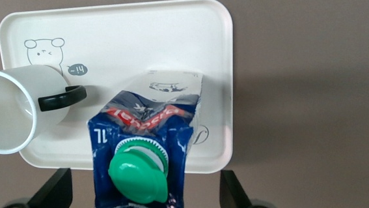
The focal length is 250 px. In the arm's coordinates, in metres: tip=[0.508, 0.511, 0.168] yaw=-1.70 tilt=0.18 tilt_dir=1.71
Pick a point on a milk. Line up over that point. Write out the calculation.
Milk: at (144, 142)
Spot straight below the gripper: (148, 176)
Offset right in the picture ≈ 0.003 m
Offset up in the picture ≈ 0.032 m
Picture right, in the arm's axes = (cos(yaw), sin(yaw)) = (cos(-1.70), sin(-1.70)) = (-0.129, -0.992)
Picture up, in the arm's axes = (-sin(yaw), cos(yaw)) = (0.992, -0.129)
Move = offset right · picture right + offset up · picture up = 0.003 · (-0.129, -0.992) + 0.032 · (0.992, -0.129) = (0.031, -0.007) m
Target = tip + move = (0.508, 0.511) + (0.031, -0.007) = (0.539, 0.504) m
Distance to move = √(0.031² + (-0.007)²) = 0.032 m
Already lined up (within 0.02 m)? 0.032 ≥ 0.02, so no
